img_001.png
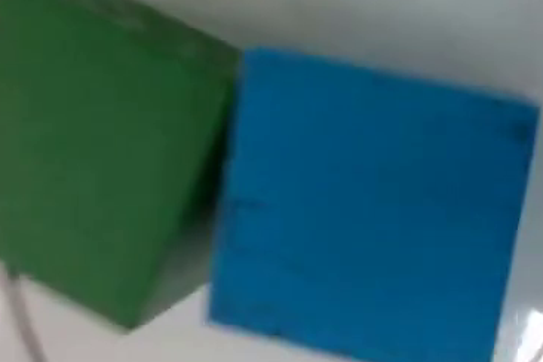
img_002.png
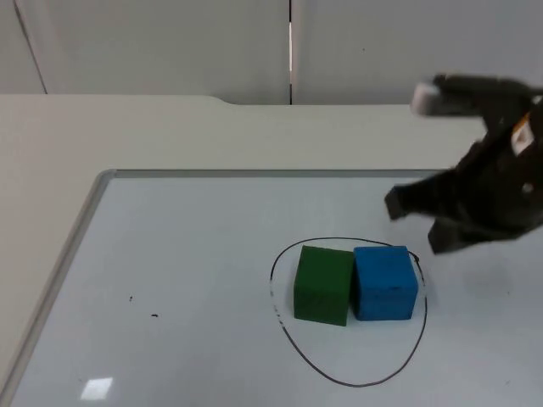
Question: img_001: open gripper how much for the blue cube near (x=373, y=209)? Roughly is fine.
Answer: 49 mm

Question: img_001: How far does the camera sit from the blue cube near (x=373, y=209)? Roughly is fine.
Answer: 151 mm

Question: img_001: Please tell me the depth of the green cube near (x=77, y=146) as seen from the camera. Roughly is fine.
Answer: 161 mm

